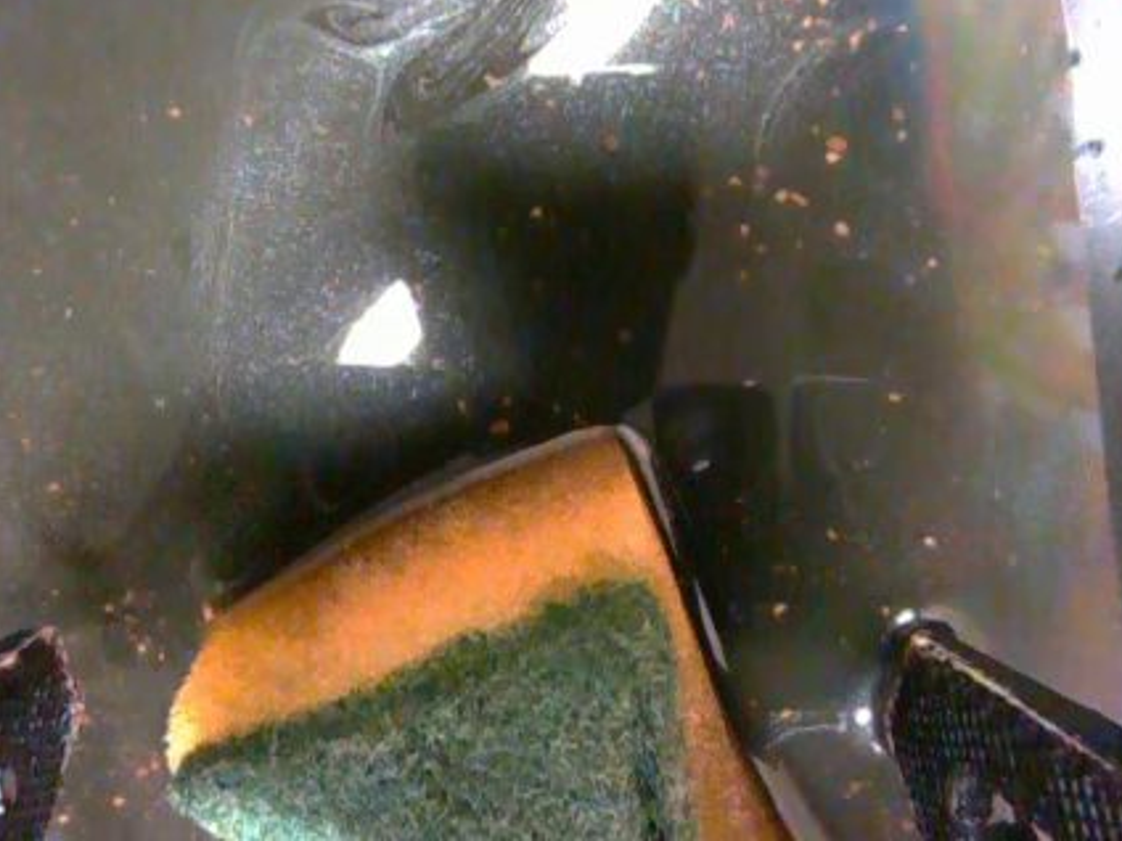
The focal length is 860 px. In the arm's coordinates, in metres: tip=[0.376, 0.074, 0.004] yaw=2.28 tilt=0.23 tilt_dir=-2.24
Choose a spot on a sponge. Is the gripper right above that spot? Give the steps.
Sponge: pixel (448, 691)
Spot straight below the gripper: (477, 676)
Error right in the image ≈ -0.002 m
Error up in the image ≈ 0.007 m
Image right, in the arm's axes = (cos(yaw), sin(yaw)) = (cos(2.28), sin(2.28)) = (-0.651, 0.759)
Image up, in the arm's axes = (-sin(yaw), cos(yaw)) = (-0.759, -0.651)
Move = error right × image right + error up × image up = -0.002 × (-0.651, 0.759) + 0.007 × (-0.759, -0.651) = (-0.004, -0.006) m
Goal = tip + move = (0.376, 0.074) + (-0.004, -0.006) = (0.372, 0.068) m
Distance to move = √((-0.004)² + (-0.006)²) = 0.007 m
Lined up (within 0.02 m)? 0.007 < 0.02, so yes
